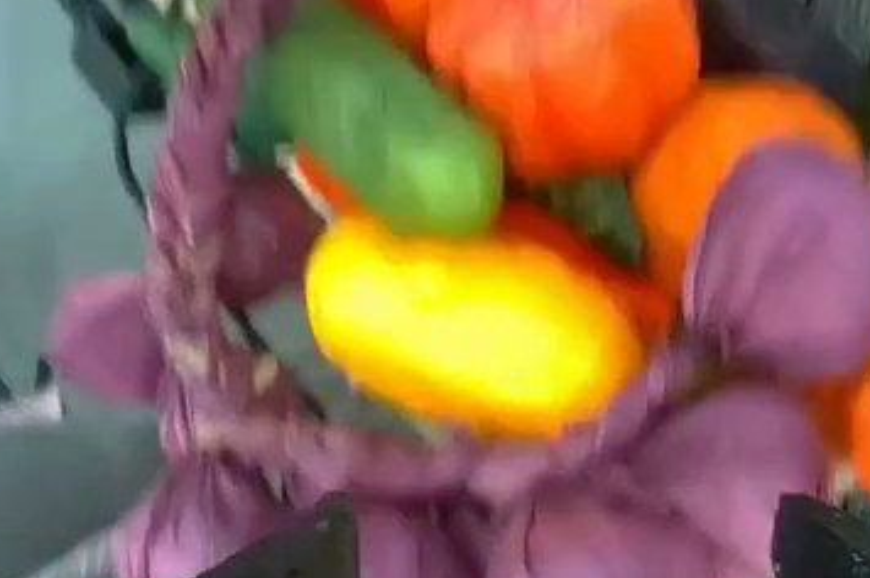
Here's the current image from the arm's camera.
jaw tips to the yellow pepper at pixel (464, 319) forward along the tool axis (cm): 10.4
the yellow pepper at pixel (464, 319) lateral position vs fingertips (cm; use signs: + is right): -2.1
